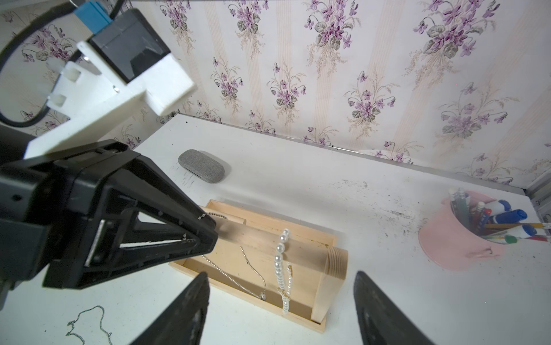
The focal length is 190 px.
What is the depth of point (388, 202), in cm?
47.1
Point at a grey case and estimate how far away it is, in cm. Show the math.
Position in the image: (198, 163)
Opposite edges: (196, 175), (207, 156)
Apparent size = √((207 - 196)² + (175 - 156)²) = 22 px
Real size ≈ 6.1 cm
Depth = focal length × real size / apparent size = 190 × 6.1 / 22 = 52.7 cm
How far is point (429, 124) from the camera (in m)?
0.492
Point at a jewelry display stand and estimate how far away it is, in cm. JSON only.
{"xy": [249, 229], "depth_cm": 18.0}
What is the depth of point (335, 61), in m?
0.487
